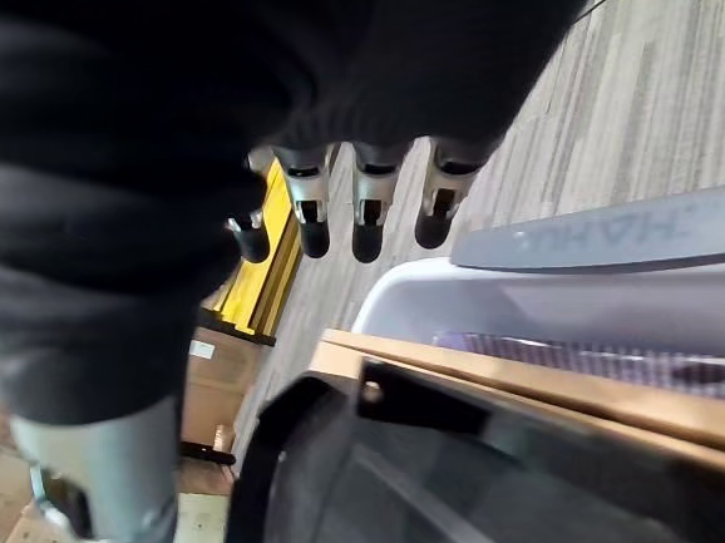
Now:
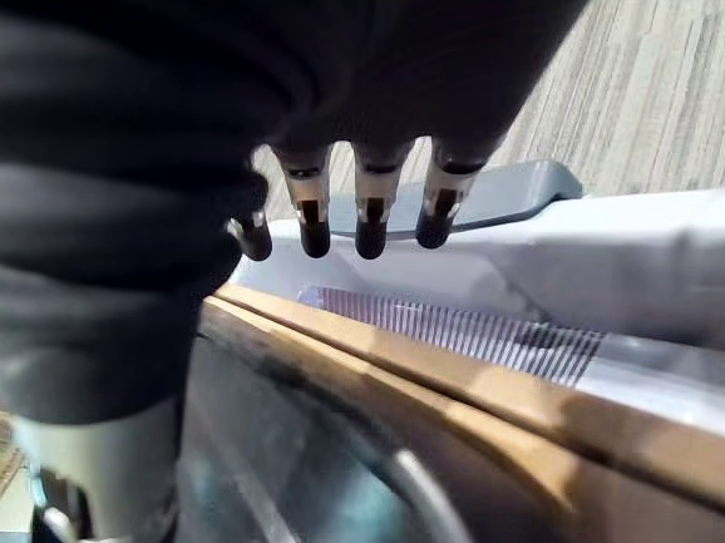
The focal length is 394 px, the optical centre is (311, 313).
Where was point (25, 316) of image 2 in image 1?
on the gripper
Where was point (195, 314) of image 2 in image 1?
on the gripper
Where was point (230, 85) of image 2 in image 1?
on the gripper
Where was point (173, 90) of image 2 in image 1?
on the gripper
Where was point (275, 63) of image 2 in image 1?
on the gripper
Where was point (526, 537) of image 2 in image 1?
out of view
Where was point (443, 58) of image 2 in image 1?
on the gripper
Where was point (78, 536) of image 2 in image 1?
on the gripper
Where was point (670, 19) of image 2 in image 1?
out of view
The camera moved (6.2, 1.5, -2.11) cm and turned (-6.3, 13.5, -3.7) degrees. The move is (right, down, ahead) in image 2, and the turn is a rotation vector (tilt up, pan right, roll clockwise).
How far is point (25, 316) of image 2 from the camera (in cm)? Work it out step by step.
Match in image 1: it moves with the camera, so can't triangulate
Depth by eye ≈ 5.7 cm
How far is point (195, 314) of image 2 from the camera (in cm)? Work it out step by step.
Match in image 1: it moves with the camera, so can't triangulate
Depth by eye ≈ 6.0 cm
